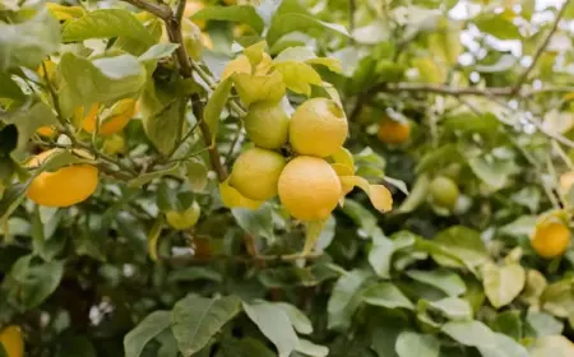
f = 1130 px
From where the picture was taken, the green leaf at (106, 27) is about 1.137 m away.
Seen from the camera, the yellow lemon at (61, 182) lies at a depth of 1.193 m.
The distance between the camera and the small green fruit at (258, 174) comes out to 1.113 m.
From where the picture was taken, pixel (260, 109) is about 1.118 m away.
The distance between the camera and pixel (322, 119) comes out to 1.087 m.
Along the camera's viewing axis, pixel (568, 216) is 1.644 m out.
